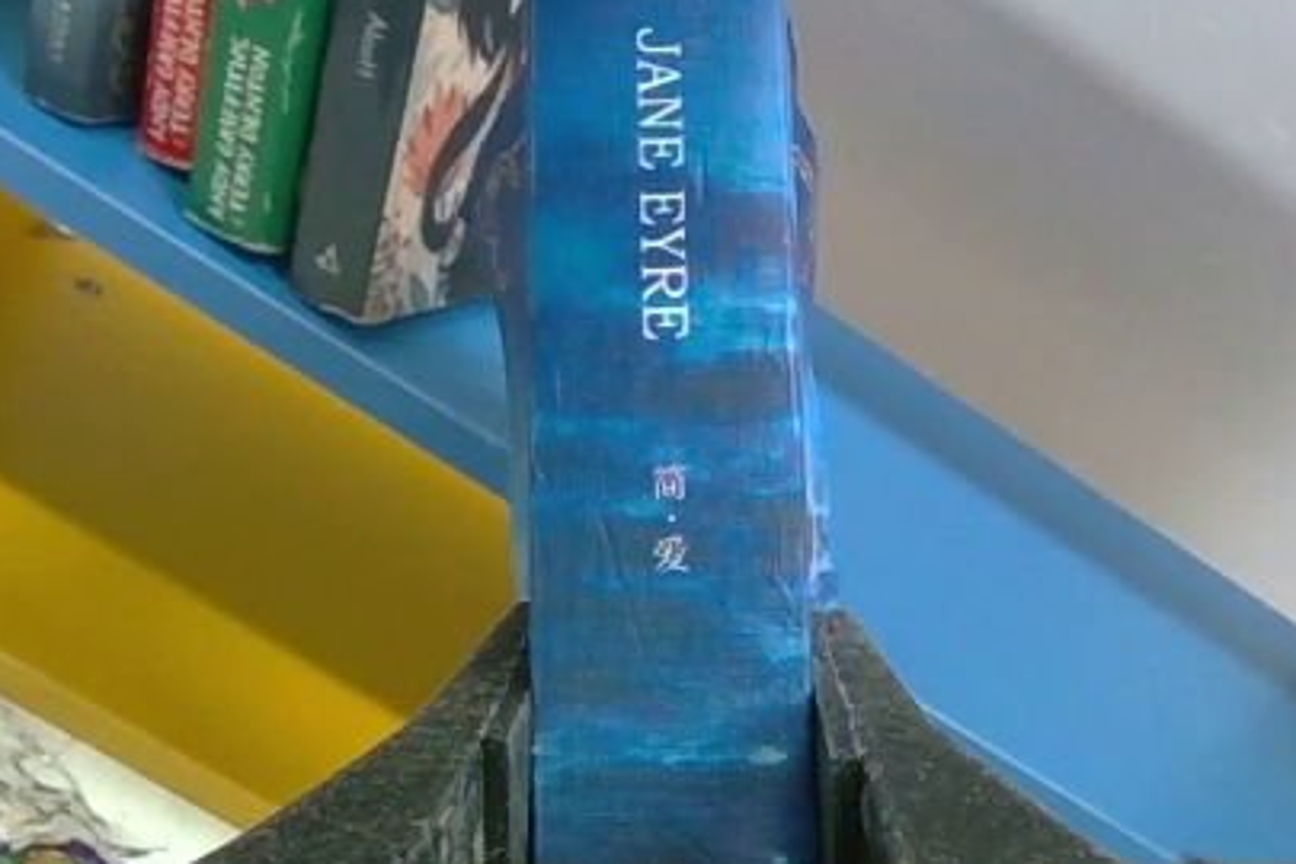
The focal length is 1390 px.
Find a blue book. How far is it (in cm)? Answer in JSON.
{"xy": [654, 270], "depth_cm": 12.2}
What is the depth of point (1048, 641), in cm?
39.3
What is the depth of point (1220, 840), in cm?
36.1
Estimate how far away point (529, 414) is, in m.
0.119
